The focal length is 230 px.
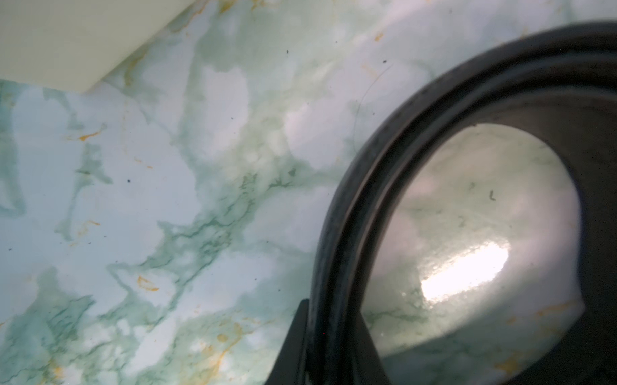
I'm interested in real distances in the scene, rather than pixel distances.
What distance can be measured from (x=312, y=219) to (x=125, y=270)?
0.320 ft

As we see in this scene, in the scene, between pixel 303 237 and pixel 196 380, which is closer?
pixel 303 237

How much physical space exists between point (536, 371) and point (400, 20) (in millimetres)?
137

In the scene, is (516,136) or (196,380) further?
(196,380)

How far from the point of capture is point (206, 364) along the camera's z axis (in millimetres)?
117

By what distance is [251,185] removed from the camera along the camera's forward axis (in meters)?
0.098

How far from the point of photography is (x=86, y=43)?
87 mm

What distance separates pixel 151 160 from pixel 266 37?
2.79 inches

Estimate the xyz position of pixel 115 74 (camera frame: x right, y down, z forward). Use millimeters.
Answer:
(-83, -48, 102)

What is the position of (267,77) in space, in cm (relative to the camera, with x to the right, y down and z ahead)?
(-1.6, -4.3, 8.9)

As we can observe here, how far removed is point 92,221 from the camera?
0.384ft

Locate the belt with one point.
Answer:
(343, 210)

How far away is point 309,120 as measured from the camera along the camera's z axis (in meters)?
0.088

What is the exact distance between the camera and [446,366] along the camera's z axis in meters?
0.094

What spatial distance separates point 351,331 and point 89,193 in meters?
0.131

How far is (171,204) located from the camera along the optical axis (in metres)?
0.107

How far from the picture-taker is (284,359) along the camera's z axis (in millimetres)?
68
